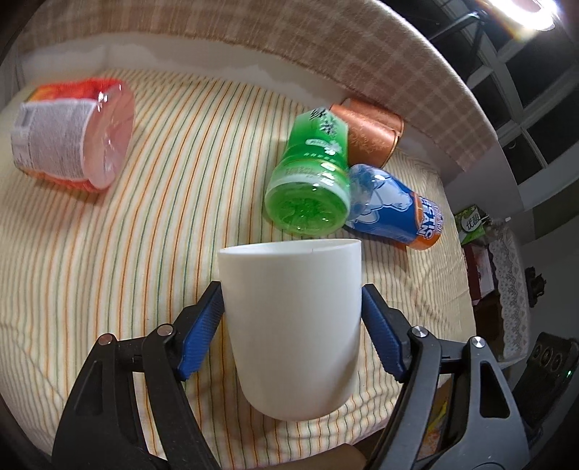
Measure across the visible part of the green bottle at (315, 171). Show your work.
True size ≈ 5.6 cm
Opposite edges: (273, 171), (347, 171)
Size in the image = 347 − 273 = 74 px
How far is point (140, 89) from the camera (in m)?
0.180
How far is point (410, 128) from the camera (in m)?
0.325
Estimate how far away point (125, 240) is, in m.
0.130
